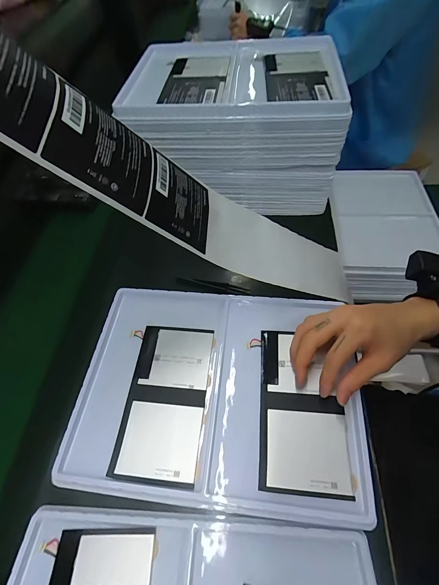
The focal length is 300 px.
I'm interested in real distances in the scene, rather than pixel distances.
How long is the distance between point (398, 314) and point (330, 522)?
0.711 feet

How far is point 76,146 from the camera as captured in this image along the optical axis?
206mm

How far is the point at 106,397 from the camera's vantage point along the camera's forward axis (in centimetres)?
35.4

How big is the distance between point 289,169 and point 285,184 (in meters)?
0.026

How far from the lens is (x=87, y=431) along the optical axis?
334 millimetres

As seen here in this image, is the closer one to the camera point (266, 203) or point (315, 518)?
point (315, 518)

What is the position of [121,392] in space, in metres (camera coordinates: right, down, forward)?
(-0.116, 0.118, 0.357)

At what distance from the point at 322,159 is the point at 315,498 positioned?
42.5cm

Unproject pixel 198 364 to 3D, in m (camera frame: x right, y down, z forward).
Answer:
(-0.026, 0.089, 0.372)

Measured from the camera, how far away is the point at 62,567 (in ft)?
0.916

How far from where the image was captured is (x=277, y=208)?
51.8cm

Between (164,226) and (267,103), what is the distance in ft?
0.822

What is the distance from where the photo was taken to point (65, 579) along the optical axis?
273mm

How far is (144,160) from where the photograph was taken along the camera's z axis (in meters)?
0.257

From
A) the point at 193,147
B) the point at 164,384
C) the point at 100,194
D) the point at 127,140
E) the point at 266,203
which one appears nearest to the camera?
the point at 100,194

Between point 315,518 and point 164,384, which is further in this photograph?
point 164,384

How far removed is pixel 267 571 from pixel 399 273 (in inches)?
21.37

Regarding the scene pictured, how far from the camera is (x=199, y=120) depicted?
0.409 metres

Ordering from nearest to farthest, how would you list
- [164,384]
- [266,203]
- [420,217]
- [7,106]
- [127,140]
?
[7,106]
[127,140]
[164,384]
[266,203]
[420,217]

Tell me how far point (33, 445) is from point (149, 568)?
0.292 metres

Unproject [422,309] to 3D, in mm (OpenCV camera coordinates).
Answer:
(226, 18, 336)

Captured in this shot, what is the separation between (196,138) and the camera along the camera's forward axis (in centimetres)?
43.1

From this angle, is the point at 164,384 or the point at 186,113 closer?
the point at 164,384
